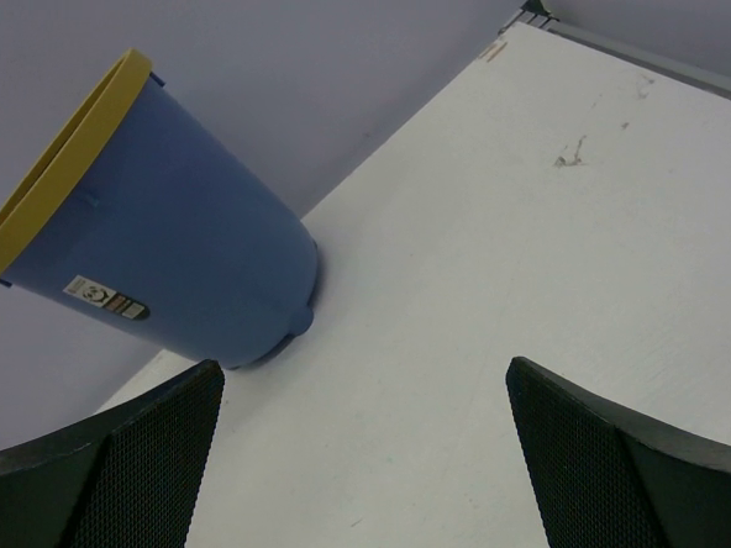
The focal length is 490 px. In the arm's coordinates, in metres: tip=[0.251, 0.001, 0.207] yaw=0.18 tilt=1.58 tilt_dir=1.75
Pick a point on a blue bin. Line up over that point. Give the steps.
Blue bin: at (138, 225)
Going straight down, the gripper lands at: (593, 516)
Offset right in the image ≈ -0.228 m
Offset up in the image ≈ 0.219 m
Image right, in the arm's axes = (cos(yaw), sin(yaw)) = (cos(0.18), sin(0.18)) = (0.984, 0.179)
Image up, in the arm's axes = (-sin(yaw), cos(yaw)) = (-0.179, 0.984)
Move = offset right · image right + offset up · image up = -0.228 · (0.984, 0.179) + 0.219 · (-0.179, 0.984) = (-0.264, 0.175) m
Target = tip + move = (0.251, 0.001) + (-0.264, 0.175) = (-0.013, 0.176) m
Distance to move = √((-0.264)² + 0.175²) = 0.317 m
Lined up already (within 0.02 m)? 0.317 ≥ 0.02, so no
